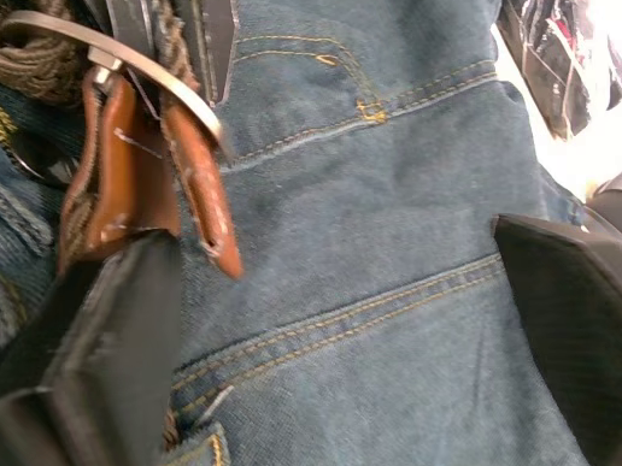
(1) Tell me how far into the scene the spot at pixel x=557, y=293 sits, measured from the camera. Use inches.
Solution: roughly 3.1in
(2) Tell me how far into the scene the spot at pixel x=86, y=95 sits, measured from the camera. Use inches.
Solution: roughly 3.4in
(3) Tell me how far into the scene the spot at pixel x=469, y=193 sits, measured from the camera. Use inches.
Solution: roughly 9.1in
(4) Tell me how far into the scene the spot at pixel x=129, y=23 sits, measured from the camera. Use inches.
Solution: roughly 3.6in
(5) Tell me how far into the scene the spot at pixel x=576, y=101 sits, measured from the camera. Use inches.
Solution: roughly 16.2in
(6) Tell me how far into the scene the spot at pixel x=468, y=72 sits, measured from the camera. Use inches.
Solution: roughly 9.0in
